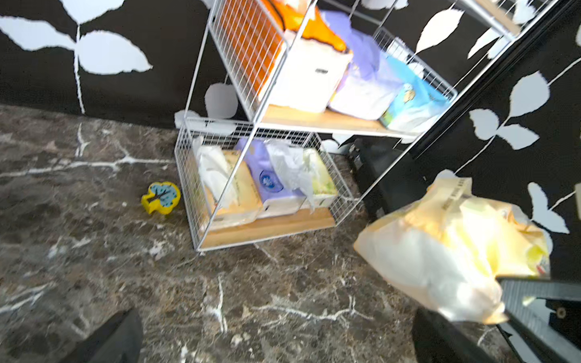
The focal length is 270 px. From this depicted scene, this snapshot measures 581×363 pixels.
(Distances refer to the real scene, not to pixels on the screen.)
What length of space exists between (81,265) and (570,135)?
95.3 centimetres

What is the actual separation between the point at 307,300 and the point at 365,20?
0.499 metres

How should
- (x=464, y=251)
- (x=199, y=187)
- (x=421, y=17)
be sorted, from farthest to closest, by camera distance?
(x=421, y=17), (x=199, y=187), (x=464, y=251)

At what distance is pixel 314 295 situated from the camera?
46.5cm

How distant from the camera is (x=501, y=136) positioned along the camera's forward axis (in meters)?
0.734

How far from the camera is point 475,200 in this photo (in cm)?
19.8

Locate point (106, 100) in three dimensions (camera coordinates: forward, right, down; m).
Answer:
(0.483, -0.339, -0.140)

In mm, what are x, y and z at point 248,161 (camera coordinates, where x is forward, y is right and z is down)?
(482, -76, -34)

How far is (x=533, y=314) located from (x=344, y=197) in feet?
1.644

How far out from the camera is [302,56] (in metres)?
0.248

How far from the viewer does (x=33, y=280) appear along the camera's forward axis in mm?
299

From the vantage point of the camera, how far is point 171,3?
0.403 metres

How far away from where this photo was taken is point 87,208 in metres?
0.372

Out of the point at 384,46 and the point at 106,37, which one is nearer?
the point at 106,37

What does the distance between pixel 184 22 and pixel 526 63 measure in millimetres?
819

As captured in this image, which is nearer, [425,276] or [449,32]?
[425,276]

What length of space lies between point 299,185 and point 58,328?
35.0 cm

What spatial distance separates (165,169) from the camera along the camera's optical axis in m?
0.473

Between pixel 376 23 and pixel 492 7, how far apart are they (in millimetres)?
294

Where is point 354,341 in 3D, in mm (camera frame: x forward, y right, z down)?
(448, 102, 240)

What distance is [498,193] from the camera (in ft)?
2.417

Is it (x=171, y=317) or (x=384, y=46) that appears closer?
(x=171, y=317)

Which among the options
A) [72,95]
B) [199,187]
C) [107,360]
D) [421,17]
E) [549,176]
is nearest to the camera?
[107,360]
